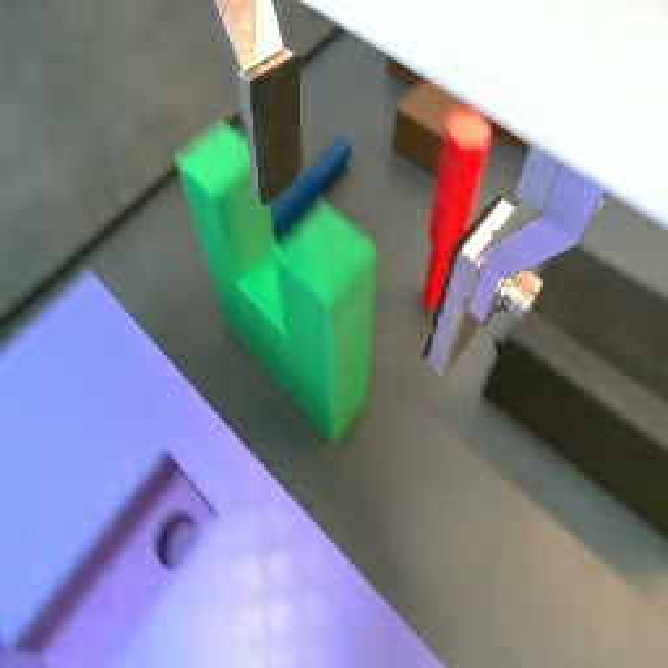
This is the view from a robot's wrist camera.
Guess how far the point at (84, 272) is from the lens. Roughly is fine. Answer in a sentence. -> In camera coordinates, the point at (84, 272) has a depth of 30 cm.
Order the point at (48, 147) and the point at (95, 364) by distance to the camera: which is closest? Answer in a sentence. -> In the depth comparison of the point at (48, 147) and the point at (95, 364), the closer one is the point at (95, 364).
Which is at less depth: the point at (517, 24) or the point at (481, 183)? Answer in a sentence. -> The point at (517, 24) and the point at (481, 183) differ in depth, and the closer of them is the point at (517, 24).
